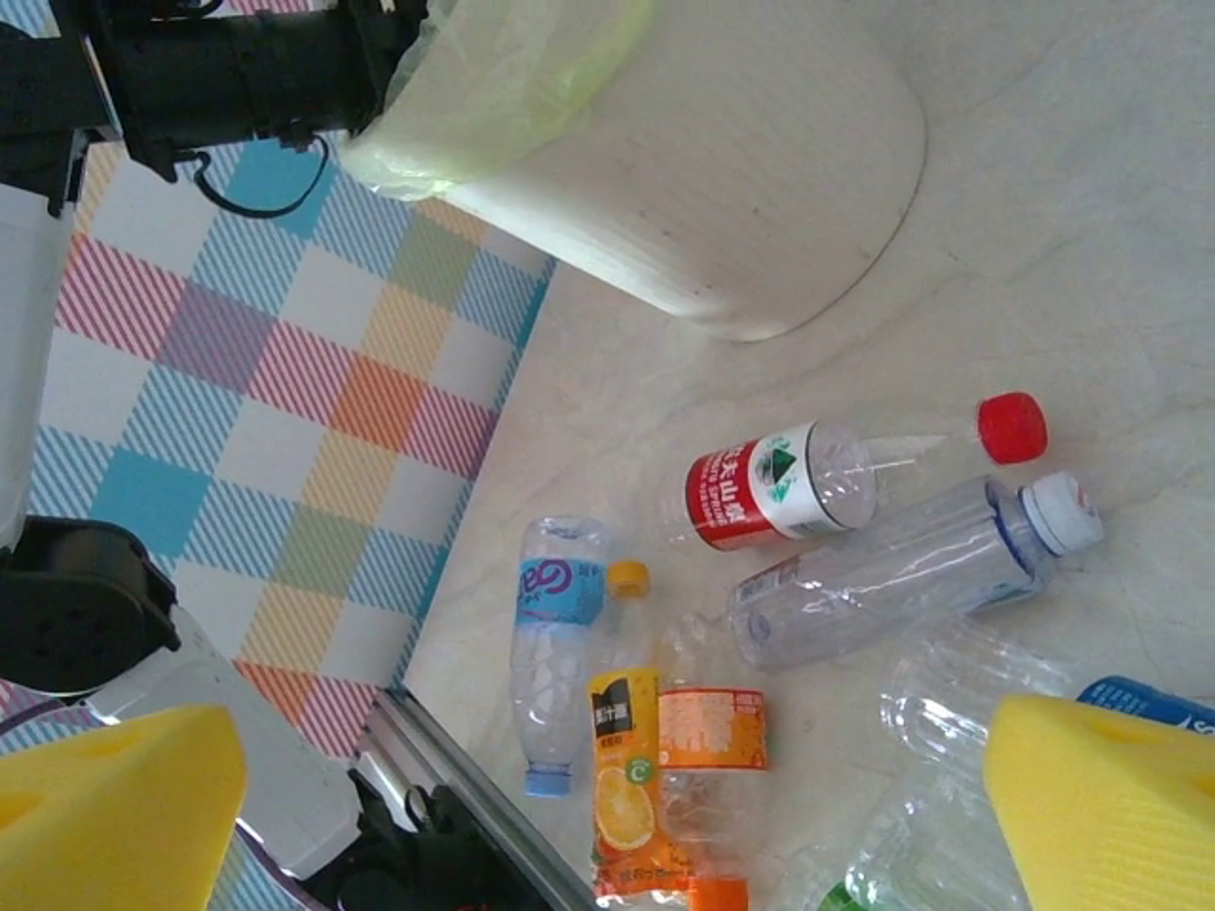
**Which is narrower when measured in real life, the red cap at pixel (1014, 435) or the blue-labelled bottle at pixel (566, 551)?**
The red cap

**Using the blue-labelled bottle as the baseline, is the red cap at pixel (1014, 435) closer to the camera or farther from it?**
Closer

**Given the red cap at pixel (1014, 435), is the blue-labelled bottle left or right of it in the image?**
Left

